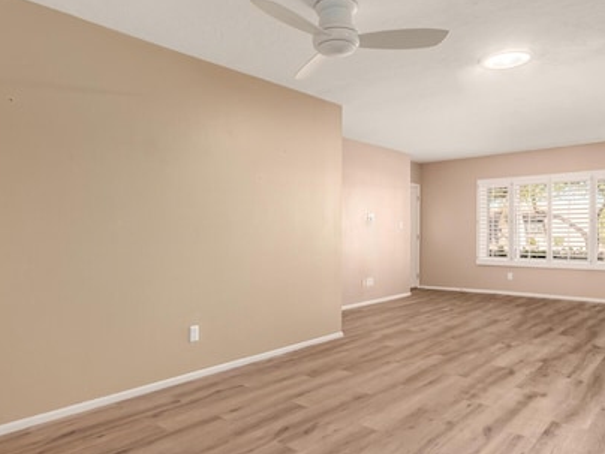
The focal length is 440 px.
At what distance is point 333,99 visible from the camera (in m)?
4.80

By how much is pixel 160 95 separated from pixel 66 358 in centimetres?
199

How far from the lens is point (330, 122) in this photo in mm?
4862

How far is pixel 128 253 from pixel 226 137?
1.31 metres

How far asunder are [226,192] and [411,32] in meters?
2.01

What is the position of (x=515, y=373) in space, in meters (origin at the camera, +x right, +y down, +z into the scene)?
(1.76, 1.21, 3.51)

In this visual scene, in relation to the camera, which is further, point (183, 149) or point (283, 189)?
point (283, 189)

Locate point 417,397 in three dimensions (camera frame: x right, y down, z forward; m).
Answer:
(0.82, 1.21, 3.05)

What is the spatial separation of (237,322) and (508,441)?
2330mm

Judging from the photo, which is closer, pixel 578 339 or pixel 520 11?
pixel 520 11

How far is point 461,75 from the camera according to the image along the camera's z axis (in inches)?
158

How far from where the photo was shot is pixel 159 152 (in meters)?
3.41

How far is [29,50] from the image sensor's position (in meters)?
2.84

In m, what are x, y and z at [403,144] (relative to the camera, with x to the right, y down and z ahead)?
(1.68, -1.35, 7.21)

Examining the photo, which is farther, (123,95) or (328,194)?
(328,194)

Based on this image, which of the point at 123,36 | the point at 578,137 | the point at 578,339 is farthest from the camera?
the point at 578,137

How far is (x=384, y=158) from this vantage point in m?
7.50

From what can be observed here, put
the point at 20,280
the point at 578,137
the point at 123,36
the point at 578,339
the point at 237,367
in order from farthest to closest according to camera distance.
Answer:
1. the point at 578,137
2. the point at 578,339
3. the point at 237,367
4. the point at 123,36
5. the point at 20,280

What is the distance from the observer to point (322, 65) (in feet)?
12.4

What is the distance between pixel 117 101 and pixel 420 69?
2.49m

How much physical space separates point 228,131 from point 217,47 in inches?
27.0

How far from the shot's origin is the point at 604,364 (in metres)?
3.71

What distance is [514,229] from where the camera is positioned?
25.5 feet
